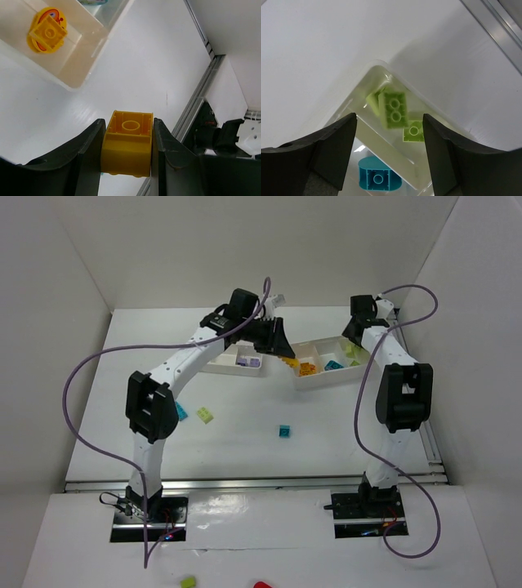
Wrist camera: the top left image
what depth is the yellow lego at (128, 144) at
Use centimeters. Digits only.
13.1
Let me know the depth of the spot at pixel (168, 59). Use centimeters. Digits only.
49.6
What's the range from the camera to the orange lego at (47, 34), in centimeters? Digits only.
26.3
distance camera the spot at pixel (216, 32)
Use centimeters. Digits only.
62.1
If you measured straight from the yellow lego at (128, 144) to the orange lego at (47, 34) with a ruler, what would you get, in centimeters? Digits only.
20.3
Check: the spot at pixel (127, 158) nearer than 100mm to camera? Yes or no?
No.
